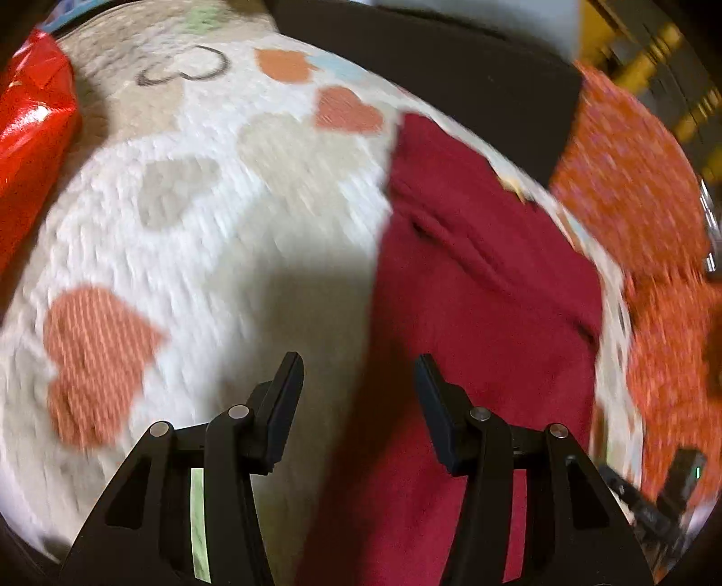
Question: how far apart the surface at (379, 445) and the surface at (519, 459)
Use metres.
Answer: Looks like 0.102 m.

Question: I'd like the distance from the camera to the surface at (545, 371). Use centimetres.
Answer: 23.3 cm, roughly.

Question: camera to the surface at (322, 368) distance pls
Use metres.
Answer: Around 0.165 m.

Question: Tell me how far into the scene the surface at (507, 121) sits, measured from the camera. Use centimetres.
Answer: Around 36.6 cm.

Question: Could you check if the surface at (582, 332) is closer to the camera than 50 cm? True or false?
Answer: true

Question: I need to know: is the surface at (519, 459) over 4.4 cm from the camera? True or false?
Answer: true

